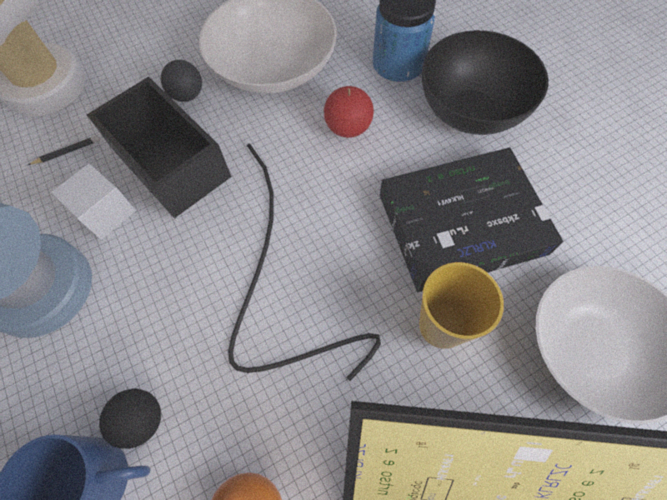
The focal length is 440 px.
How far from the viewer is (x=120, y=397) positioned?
1.409 feet

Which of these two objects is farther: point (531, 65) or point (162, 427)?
point (531, 65)

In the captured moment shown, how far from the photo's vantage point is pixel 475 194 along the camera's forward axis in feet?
1.746

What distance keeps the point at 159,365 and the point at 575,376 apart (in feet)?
1.489

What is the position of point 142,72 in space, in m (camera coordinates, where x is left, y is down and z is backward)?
(0.294, -0.272, -0.680)

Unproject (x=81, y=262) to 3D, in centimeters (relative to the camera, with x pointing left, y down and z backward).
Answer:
(29.5, 1.4, -51.8)

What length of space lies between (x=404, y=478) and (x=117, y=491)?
11.09 inches

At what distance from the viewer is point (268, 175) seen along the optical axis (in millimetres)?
589

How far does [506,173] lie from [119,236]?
491 mm

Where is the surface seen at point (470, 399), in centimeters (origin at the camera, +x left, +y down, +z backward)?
(-14.6, 16.0, -47.1)

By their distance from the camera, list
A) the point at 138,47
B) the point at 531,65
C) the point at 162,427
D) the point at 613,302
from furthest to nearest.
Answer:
the point at 138,47, the point at 531,65, the point at 613,302, the point at 162,427

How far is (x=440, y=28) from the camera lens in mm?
708

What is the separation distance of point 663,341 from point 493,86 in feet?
1.297

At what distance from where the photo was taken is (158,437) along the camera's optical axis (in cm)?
46.1

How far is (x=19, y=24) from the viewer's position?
0.567 meters

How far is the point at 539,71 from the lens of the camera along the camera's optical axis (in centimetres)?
58.8

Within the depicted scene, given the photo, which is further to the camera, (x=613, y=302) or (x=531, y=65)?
(x=531, y=65)

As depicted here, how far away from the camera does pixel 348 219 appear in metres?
0.565

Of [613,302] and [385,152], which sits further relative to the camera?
[385,152]

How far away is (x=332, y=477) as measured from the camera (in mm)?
443

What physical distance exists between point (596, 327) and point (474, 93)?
1.177 ft

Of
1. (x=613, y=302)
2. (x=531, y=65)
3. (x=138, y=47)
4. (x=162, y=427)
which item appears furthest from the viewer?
(x=138, y=47)

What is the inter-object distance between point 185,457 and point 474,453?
0.296 meters
